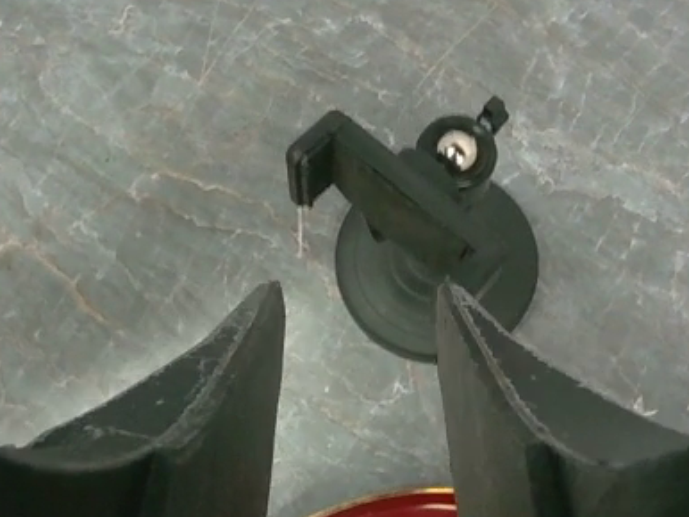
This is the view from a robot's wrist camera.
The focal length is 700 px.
Which one is farther, camera-wise: point x=468, y=450 or point x=224, y=193?
Answer: Point x=224, y=193
Depth of point x=331, y=507 from the viewer (inches)?
Answer: 14.7 inches
Which one is less deep in the scene, point x=197, y=36 or point x=688, y=361?
Answer: Point x=688, y=361
Estimate how far point x=688, y=361 lies from point x=197, y=36 in the physical scene. Answer in inches.
Answer: 13.7 inches
how far apart point x=468, y=450 and point x=224, y=193
Answer in inches.
Answer: 13.1 inches
What's the length of the vector from point x=331, y=507 to point x=58, y=189 (inches)?
Answer: 9.6 inches
From the camera, how far is point x=329, y=492 (inches)?
Answer: 14.8 inches
Estimate depth: point x=58, y=189. Answer in inches.
Answer: 16.7 inches
